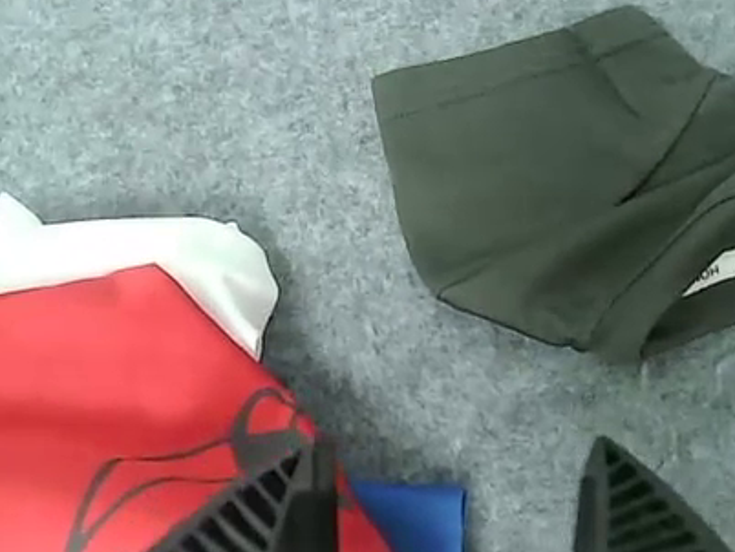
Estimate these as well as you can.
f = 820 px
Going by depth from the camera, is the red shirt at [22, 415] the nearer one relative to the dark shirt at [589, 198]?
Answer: yes
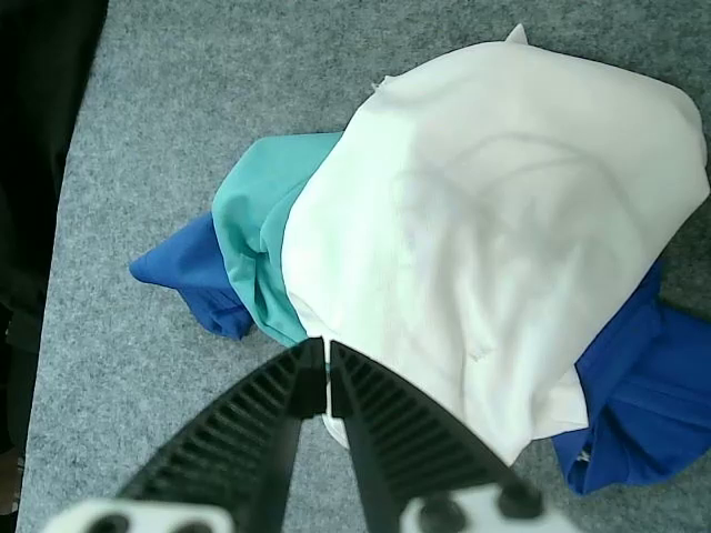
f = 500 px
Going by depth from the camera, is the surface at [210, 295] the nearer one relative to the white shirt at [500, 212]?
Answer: no
